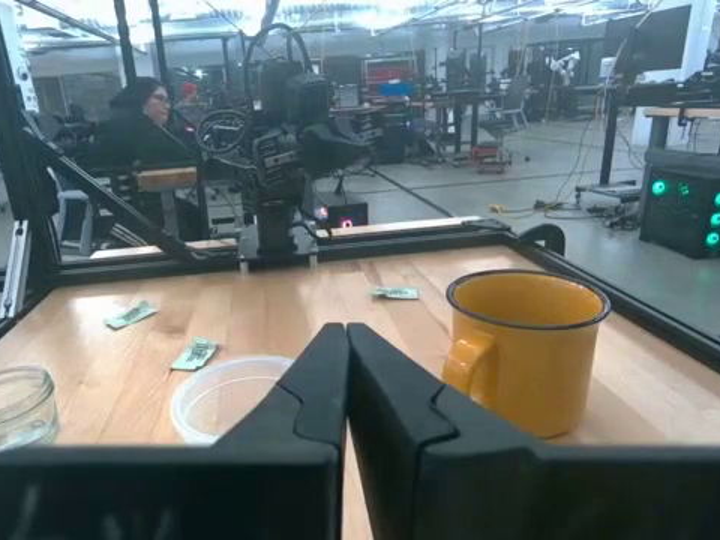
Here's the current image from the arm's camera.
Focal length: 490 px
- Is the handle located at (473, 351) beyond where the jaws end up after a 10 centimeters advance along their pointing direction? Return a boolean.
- True
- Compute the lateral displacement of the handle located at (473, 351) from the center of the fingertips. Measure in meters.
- Right 0.102 meters
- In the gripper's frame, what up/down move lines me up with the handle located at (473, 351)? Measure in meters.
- Down 0.107 meters
